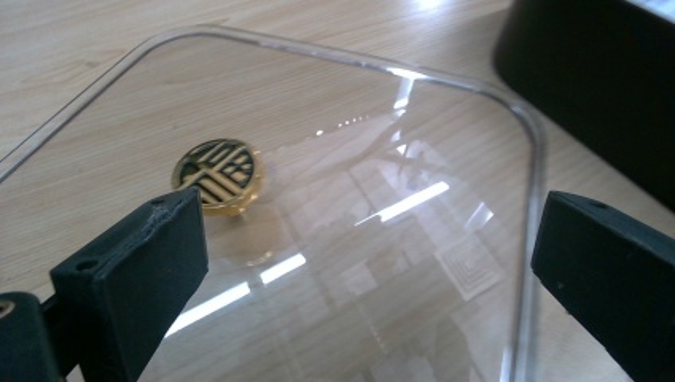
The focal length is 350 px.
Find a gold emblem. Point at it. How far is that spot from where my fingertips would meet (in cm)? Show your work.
Where the fingertips would meet: pixel (366, 214), depth ~ 11.4 cm
Gold emblem: pixel (218, 171), depth ~ 12.9 cm
Ahead = object depth - fingertip depth = 12.9 - 11.4 = 1.5 cm
Right of the fingertips ~ -5.4 cm
Down from the fingertips ~ -1.5 cm
Distance = sqrt(ahead**2 + right**2 + down**2) = sqrt(1.5**2 + (-5.4)**2 + (-1.5)**2) = 5.8 cm
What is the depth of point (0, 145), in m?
0.183
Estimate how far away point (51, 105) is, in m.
0.200
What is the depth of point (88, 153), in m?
0.178
